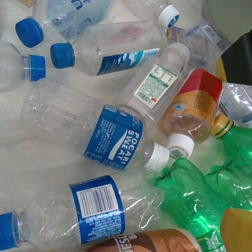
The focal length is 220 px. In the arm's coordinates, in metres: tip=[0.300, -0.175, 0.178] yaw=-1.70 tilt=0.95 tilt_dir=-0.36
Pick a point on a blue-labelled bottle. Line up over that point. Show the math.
Blue-labelled bottle: at (115, 139)
Where the gripper would land: (69, 235)
Offset right in the picture ≈ 0.037 m
Offset up in the picture ≈ 0.087 m
Picture right, in the arm's axes = (cos(yaw), sin(yaw)) = (cos(-1.70), sin(-1.70)) = (-0.129, -0.992)
Picture up, in the arm's axes = (-sin(yaw), cos(yaw)) = (0.992, -0.129)
Move = offset right · picture right + offset up · picture up = 0.037 · (-0.129, -0.992) + 0.087 · (0.992, -0.129) = (0.082, -0.048) m
New position = tip + move = (0.300, -0.175) + (0.082, -0.048) = (0.382, -0.223) m
Distance to move = √(0.082² + (-0.048)²) = 0.095 m
Lined up before moving (within 0.02 m)? 0.095 ≥ 0.02, so no
